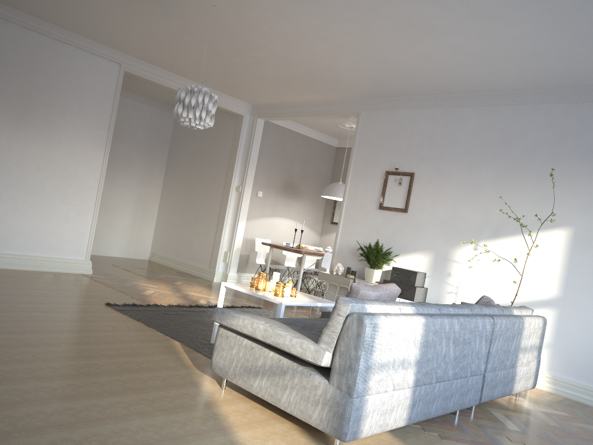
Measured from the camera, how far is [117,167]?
866 centimetres

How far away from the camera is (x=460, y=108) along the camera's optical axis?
18.4ft

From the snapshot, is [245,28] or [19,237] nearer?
[245,28]

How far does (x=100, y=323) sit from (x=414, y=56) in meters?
3.60

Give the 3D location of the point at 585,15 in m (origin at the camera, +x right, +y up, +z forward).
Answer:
(1.94, 1.44, 3.44)

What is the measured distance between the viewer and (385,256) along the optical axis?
19.2 ft

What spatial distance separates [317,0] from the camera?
12.9ft

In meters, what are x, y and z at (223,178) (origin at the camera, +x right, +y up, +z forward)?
(-1.16, 0.82, 8.12)

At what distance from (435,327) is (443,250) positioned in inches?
110

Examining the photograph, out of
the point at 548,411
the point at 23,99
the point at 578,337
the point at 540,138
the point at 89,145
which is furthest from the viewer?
the point at 89,145

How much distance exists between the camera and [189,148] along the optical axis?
8871mm

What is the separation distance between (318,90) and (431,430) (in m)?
4.50

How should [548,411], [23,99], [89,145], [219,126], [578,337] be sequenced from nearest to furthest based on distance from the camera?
[548,411] → [578,337] → [23,99] → [89,145] → [219,126]

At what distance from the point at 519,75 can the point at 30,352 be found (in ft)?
14.9

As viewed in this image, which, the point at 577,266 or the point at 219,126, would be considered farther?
the point at 219,126

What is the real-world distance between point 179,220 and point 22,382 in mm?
6271

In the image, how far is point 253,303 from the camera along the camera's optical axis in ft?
21.5

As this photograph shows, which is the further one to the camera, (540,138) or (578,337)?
(540,138)

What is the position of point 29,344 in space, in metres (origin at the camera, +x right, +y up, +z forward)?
(-1.70, -0.73, 3.28)

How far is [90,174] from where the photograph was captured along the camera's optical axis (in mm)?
6363

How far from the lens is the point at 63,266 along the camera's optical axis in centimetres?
624

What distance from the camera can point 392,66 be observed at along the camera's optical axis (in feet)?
16.7

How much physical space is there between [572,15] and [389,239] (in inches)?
122
